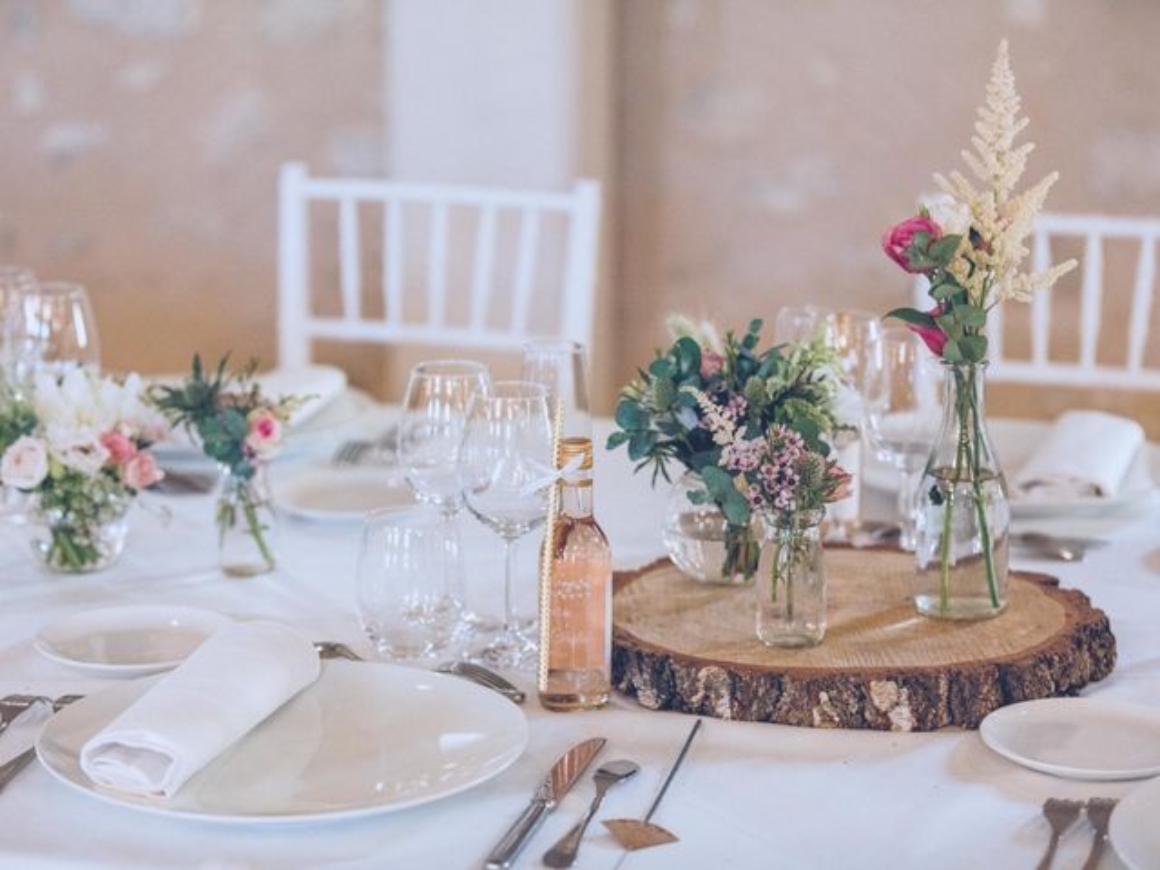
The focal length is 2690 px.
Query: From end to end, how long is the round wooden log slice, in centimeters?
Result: 32
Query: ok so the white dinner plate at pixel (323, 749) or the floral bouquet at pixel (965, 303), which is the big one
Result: floral bouquet
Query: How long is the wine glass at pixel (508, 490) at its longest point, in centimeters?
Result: 19
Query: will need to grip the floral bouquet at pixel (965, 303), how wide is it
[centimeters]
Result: 12
